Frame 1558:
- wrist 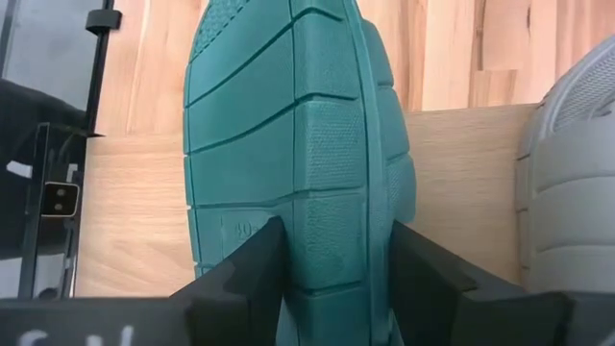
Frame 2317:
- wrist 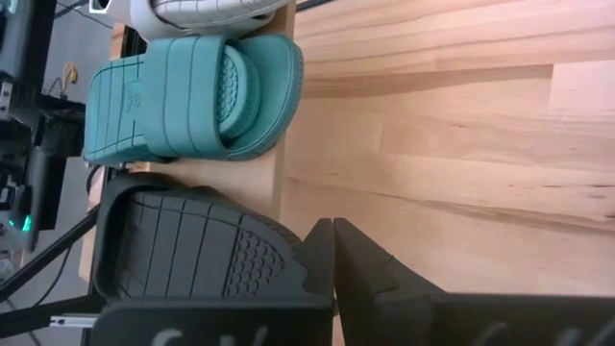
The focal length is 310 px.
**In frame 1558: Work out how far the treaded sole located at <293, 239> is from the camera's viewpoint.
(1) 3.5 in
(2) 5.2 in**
(1)

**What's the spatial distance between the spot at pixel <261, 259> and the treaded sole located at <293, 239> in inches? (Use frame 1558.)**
0.6 in

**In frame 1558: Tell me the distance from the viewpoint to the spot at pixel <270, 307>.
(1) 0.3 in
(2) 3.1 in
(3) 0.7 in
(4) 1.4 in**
(2)

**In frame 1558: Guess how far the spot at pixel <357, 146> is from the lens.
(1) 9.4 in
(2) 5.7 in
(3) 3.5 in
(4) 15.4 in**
(3)

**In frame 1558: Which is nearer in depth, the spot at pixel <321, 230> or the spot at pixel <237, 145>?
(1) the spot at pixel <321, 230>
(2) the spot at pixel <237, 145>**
(1)

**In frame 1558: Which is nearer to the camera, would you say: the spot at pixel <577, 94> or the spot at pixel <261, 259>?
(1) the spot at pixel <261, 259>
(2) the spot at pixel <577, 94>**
(1)

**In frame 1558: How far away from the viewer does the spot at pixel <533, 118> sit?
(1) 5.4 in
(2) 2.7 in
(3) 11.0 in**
(1)

